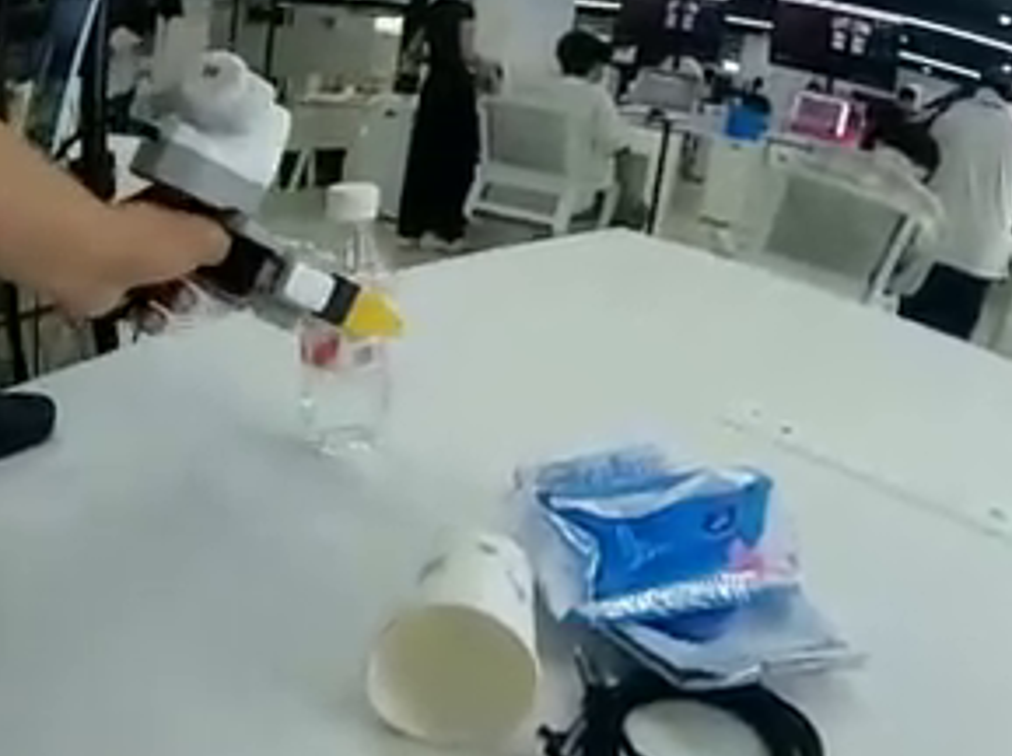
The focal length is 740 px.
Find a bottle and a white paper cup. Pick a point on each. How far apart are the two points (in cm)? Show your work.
Bottle: at (344, 369), depth: about 41.6 cm
White paper cup: at (453, 680), depth: about 27.7 cm
Difference across the image: about 17.2 cm
Depth difference = 41.6 - 27.7 = 13.9 cm
Distance = sqrt(difference across the image^2 + depth difference^2) = sqrt(17.2^2 + 13.9^2) = 22.1 cm
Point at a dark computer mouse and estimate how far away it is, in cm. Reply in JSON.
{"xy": [1, 421], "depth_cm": 39.6}
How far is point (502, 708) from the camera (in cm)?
28.1
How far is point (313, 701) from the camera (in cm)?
29.6
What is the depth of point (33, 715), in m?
0.244
